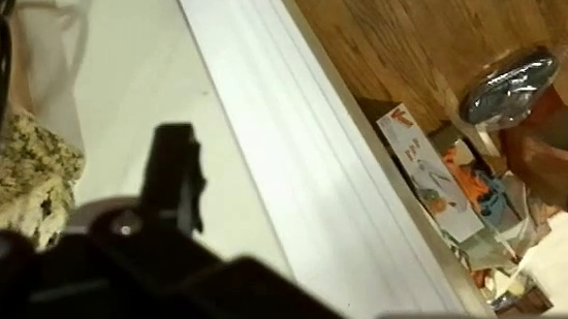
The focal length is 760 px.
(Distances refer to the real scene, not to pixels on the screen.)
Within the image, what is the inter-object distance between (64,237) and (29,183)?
478 mm

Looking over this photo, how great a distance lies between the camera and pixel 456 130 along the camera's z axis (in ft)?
7.737

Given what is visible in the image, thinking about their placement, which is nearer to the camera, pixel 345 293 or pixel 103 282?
pixel 103 282

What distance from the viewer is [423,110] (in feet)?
7.379

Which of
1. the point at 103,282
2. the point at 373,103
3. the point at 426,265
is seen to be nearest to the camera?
the point at 103,282

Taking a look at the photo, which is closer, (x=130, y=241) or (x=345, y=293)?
(x=130, y=241)

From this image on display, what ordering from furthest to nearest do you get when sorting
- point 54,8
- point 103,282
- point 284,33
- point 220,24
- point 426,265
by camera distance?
point 54,8
point 220,24
point 284,33
point 426,265
point 103,282

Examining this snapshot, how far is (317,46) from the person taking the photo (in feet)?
1.836

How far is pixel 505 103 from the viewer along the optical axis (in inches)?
89.67

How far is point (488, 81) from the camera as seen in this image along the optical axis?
2.230 metres

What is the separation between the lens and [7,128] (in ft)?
1.758

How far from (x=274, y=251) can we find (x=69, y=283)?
1.155 ft

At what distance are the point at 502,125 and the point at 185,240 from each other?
2342 millimetres

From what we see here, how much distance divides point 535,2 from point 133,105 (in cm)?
175.2

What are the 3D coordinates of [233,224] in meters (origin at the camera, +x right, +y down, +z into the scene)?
(-0.032, 0.041, 0.489)

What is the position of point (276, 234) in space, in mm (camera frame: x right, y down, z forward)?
(-5, 45, 462)

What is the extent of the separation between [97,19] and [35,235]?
23.6cm

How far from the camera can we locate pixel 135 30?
65.3 centimetres

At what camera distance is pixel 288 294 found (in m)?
0.094

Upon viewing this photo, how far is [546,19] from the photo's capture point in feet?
7.090

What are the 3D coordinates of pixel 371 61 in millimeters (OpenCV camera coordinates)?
(235, -267, 2040)

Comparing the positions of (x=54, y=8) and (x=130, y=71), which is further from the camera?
(x=54, y=8)

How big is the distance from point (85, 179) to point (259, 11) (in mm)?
187
